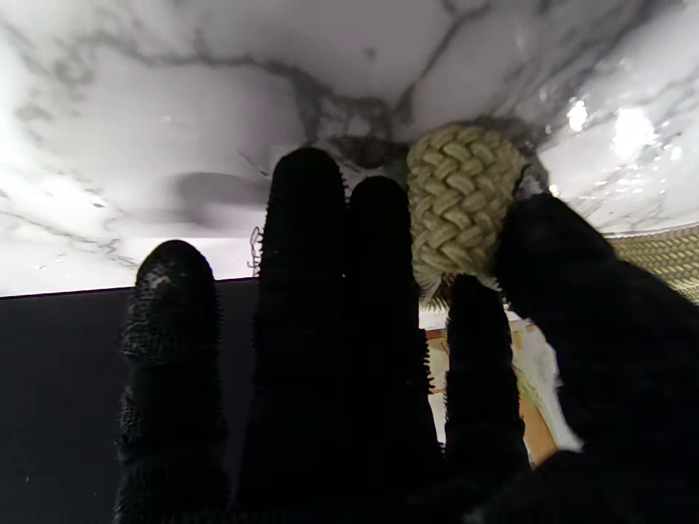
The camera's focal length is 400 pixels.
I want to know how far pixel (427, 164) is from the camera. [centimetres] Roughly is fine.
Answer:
9
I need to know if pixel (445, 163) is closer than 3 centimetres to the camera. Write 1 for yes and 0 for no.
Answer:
0
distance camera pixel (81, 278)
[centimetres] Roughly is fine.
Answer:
15
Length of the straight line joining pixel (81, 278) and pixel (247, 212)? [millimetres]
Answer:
78
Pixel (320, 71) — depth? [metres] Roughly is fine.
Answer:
0.07
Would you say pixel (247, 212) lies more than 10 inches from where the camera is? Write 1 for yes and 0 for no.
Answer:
0
